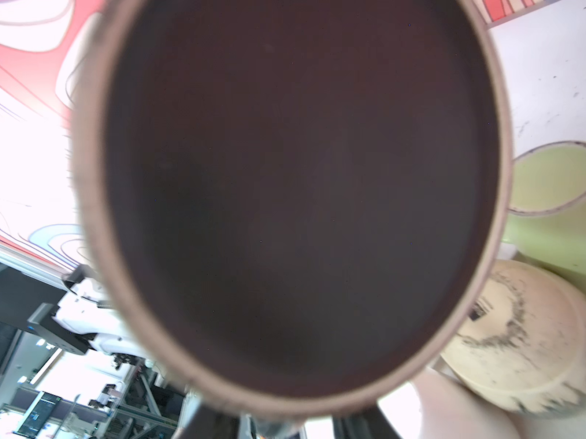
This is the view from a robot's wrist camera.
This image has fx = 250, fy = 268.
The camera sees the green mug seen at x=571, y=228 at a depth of 16.3 cm.
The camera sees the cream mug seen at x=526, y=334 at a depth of 16.0 cm.
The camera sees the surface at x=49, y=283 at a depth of 65.7 cm.
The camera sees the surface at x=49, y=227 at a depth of 59.9 cm.
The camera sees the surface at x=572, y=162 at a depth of 16.9 cm.
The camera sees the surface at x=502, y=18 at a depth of 50.4 cm.
